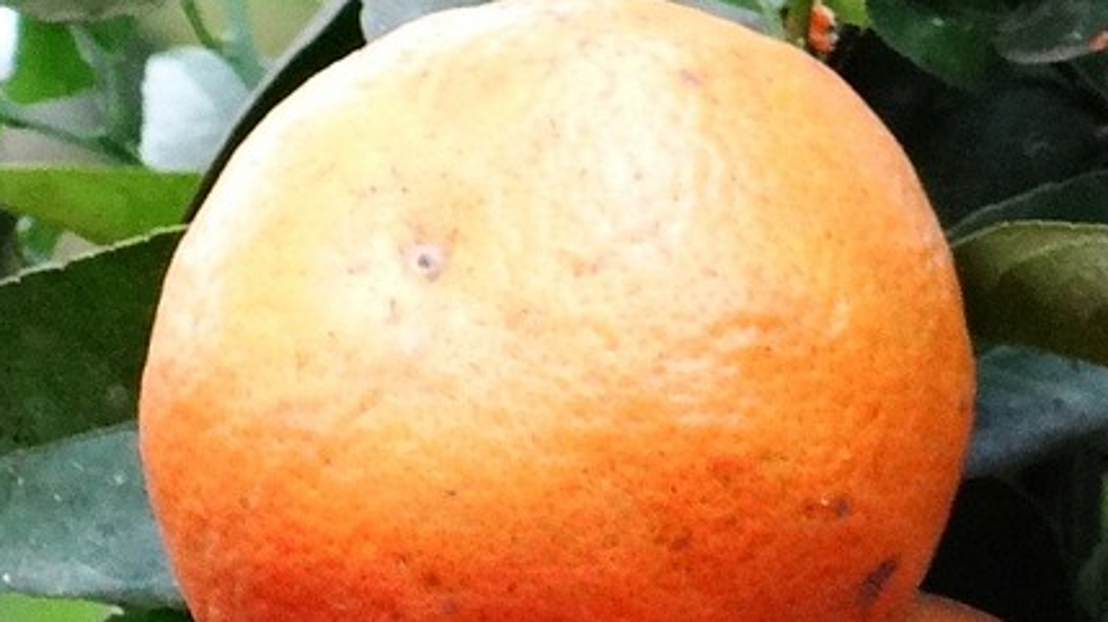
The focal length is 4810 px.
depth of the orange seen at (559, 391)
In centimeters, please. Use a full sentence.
The distance between the lens and the orange seen at (559, 391) is 42.0 centimeters.
